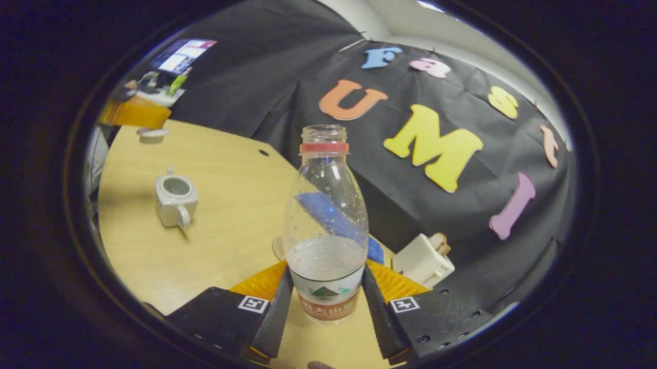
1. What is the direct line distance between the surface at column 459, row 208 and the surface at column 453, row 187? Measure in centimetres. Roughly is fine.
~9 centimetres.
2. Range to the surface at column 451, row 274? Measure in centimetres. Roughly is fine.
~48 centimetres.
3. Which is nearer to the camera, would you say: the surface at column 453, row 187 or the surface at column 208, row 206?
The surface at column 208, row 206.
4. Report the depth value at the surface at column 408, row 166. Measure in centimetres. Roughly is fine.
~62 centimetres.
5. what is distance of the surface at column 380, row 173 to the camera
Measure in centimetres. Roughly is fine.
~67 centimetres.
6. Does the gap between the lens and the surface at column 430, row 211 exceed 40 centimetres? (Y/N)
Y.
